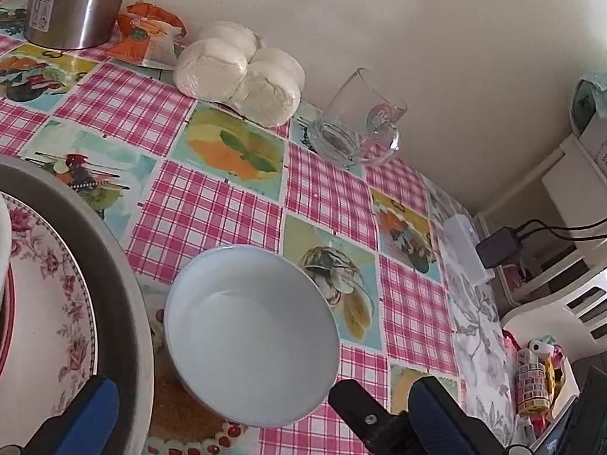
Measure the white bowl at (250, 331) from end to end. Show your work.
Actual size ≈ 11.3 cm
Opposite edges: (209, 250), (294, 421)
Size in pixels = √((294 − 209)² + (421 − 250)²) = 191 px
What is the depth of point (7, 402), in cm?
14.3
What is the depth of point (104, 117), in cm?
29.8
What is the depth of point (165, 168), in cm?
30.6
